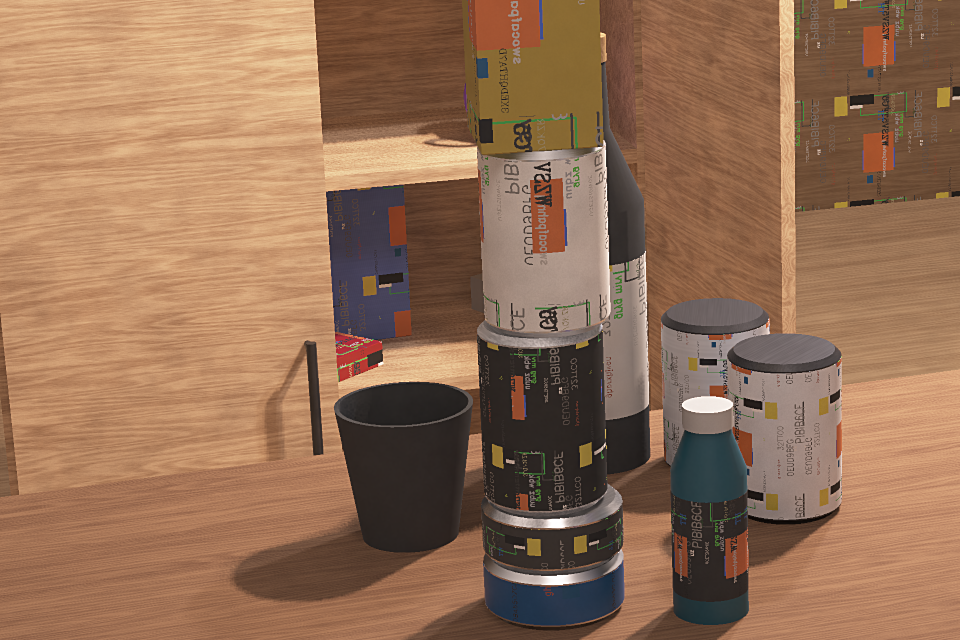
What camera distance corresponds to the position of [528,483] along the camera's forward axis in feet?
4.772

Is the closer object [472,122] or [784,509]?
[472,122]

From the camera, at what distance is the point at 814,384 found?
1.592 meters

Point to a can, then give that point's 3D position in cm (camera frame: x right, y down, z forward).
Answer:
(542, 421), at (3.6, 5.9, 144.2)

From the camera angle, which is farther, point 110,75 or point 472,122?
point 110,75

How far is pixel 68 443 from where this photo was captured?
8.362ft

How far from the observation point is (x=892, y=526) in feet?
5.283

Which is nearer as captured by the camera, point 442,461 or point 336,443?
point 442,461

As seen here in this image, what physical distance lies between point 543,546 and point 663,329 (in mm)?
285

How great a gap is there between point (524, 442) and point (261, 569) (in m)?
0.234

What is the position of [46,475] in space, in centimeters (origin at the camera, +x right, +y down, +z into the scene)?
(-44.5, 16.0, 255.3)

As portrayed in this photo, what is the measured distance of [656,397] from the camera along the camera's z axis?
2.664 metres

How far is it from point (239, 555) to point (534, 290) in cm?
31.7

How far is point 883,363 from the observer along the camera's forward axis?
4.115 meters

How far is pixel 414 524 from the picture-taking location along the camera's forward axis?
159.5 centimetres

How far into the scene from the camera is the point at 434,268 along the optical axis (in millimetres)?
2888

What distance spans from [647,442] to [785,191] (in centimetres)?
60.5

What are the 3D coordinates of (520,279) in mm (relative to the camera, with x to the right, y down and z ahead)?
(23, -23, 1420)
